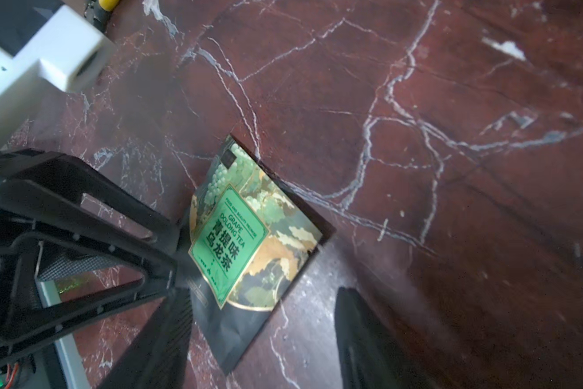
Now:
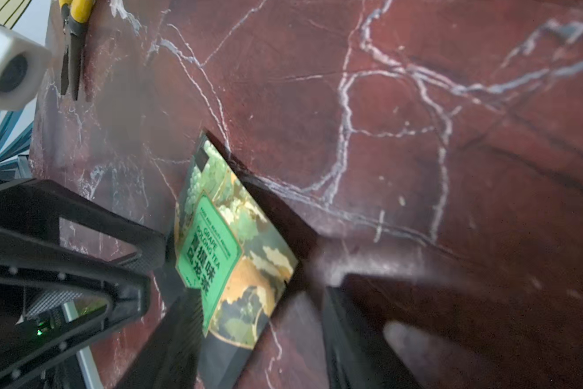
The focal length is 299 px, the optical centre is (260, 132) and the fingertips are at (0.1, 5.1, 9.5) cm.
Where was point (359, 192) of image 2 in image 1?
[370, 203]
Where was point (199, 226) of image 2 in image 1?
[223, 213]
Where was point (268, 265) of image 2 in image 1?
[293, 241]
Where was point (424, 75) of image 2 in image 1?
[429, 129]
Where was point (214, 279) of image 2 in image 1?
[238, 256]
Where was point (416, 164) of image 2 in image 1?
[416, 189]
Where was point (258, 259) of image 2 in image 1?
[284, 237]
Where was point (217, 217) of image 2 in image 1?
[243, 206]
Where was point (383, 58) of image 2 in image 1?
[401, 111]
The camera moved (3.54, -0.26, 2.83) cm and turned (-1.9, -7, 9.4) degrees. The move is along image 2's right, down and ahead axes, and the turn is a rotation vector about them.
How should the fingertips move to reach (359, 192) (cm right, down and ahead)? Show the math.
Same point in image 1: (370, 203)
Lens distortion: small
Corrected for the turn = (370, 203) rotated by (1.9, 7, -9.4) degrees = (423, 173)
Shift in x = 423 - 359 = 64 px
Pixels from centre = 423 - 260 = 163 px
Depth = (focal length * move right - pixels from centre * move ahead) / shift = (299 * 3.54 - 163 * 2.83) / 64 = (1058.46 - 461.29) / 64 = 597.17 / 64 = 9.3 cm
Right of the camera ≈ 3.1 cm
Down from the camera ≈ 1.7 cm
Offset = (right, down, depth) - fingertips = (3.1, 1.7, 9.3) - (0.1, 5.1, 9.5) = (3.0, -3.4, -0.2) cm
Between the fingers? no
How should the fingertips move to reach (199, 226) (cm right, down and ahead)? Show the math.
Same point in image 1: (223, 213)
Lens distortion: small
Corrected for the turn = (223, 213) rotated by (1.9, 7, -9.4) degrees = (272, 204)
Shift in x = 272 - 199 = 73 px
Pixels from centre = 272 - 260 = 12 px
Depth = (focal length * move right - pixels from centre * move ahead) / shift = (299 * 3.54 - 12 * 2.83) / 73 = (1058.46 - 33.96) / 73 = 1024.5 / 73 = 14.0 cm
Right of the camera ≈ -2.9 cm
Down from the camera ≈ 4.1 cm
Offset = (right, down, depth) - fingertips = (-2.9, 4.1, 14.0) - (0.1, 5.1, 9.5) = (-3.0, -1.0, 4.5) cm
Between the fingers? no
